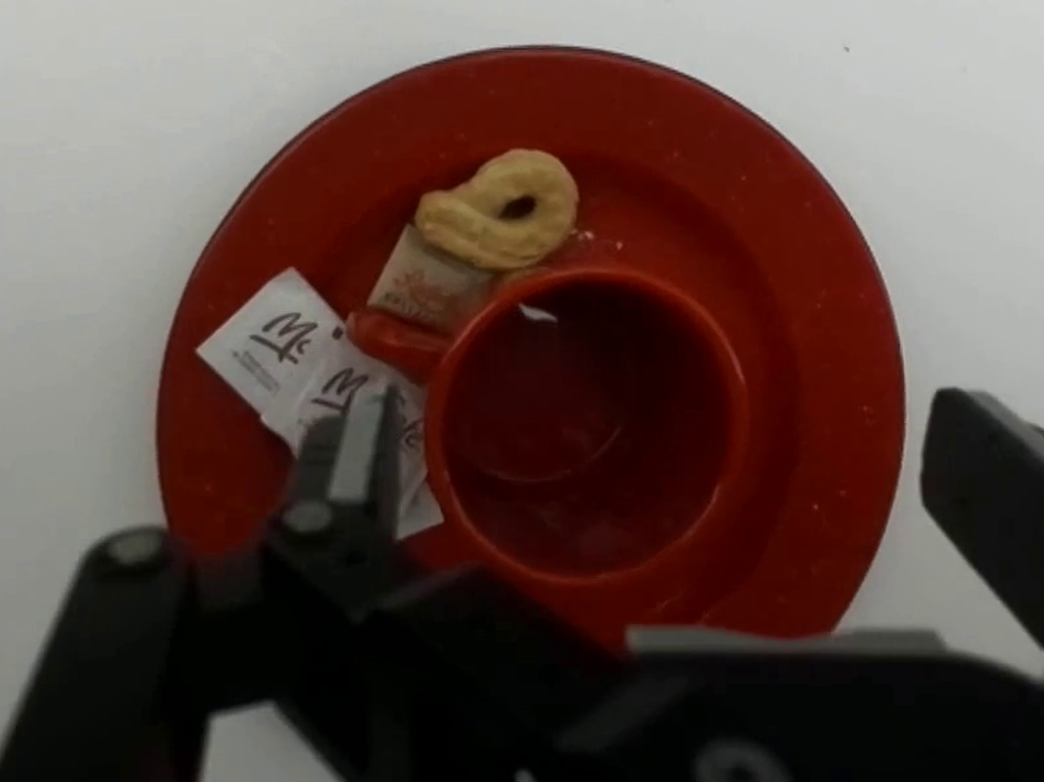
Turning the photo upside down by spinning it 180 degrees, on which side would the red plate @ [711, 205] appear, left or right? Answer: left
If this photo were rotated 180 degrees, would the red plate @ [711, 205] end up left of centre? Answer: yes
